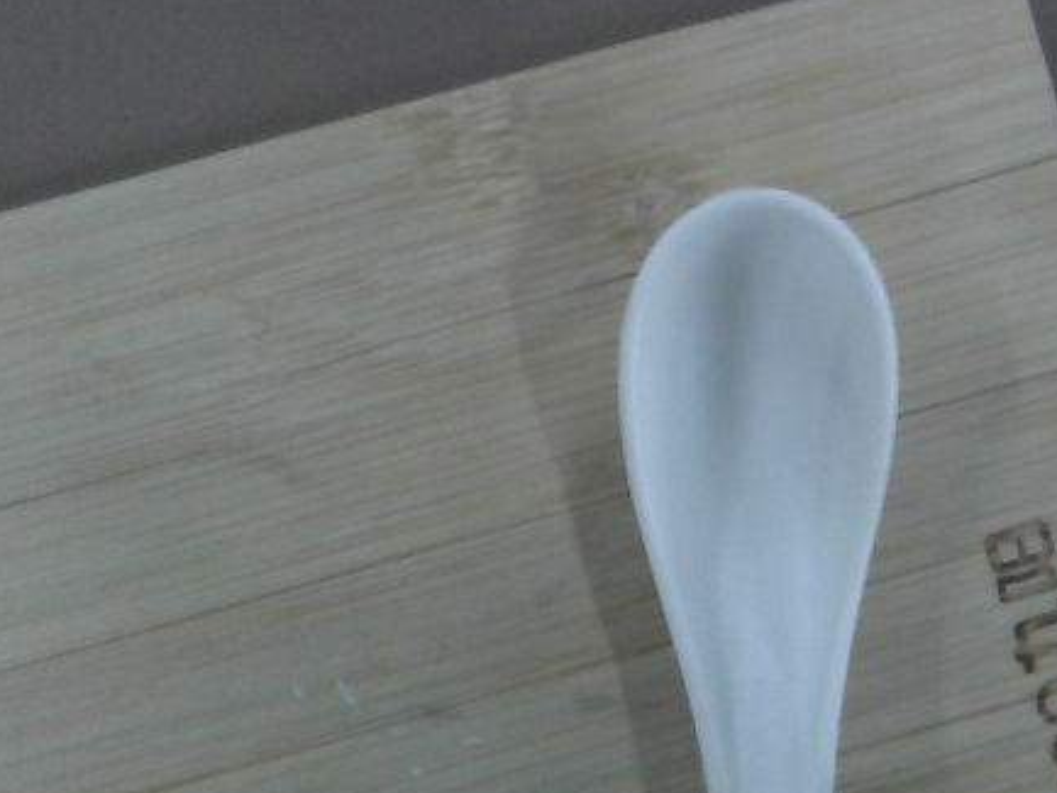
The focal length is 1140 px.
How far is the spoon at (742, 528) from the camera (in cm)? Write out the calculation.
True size ≈ 3.3 cm
Edges: (640, 528), (875, 528)
Size in pixels = 875 − 640 = 235 px
Depth = focal length × true size ÷ size in pixels = 1140 × 3.3 ÷ 235 = 16.0 cm
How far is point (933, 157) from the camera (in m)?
0.171
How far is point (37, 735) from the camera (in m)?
0.161
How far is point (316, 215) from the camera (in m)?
0.167
